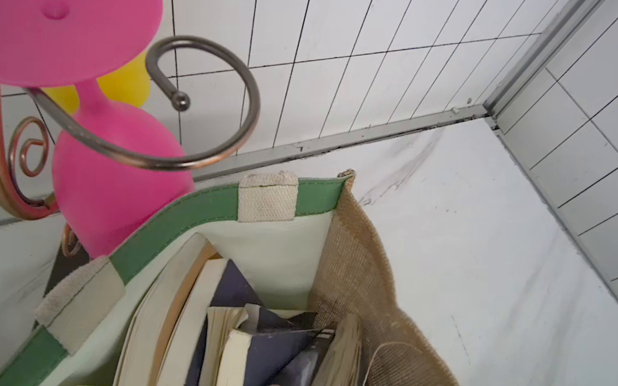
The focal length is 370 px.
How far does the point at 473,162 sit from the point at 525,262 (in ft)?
0.536

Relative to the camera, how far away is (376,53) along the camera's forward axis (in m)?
0.477

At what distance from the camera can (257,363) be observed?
0.655 ft

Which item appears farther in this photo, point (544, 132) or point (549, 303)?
point (544, 132)

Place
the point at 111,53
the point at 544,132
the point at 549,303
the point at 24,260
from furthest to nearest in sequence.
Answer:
the point at 544,132, the point at 549,303, the point at 24,260, the point at 111,53

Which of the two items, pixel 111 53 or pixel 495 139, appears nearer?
pixel 111 53

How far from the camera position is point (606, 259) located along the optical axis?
626 millimetres

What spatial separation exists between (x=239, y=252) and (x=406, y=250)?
0.304 m

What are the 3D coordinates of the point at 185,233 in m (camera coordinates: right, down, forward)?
(-0.076, 0.024, 0.227)

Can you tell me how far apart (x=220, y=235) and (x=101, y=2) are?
0.146 m

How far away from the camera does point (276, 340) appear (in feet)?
0.712

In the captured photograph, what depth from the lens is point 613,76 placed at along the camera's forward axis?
568 millimetres

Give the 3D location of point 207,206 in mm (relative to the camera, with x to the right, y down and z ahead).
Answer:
(-61, 8, 224)

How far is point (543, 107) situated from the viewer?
2.178ft

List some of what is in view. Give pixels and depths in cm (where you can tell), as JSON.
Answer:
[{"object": "pink goblet", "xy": [40, 4], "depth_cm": 12.7}, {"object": "scrolled metal rack", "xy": [251, 98]}]

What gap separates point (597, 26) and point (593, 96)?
94 millimetres

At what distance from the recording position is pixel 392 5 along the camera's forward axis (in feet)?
1.401

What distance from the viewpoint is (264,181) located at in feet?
0.757
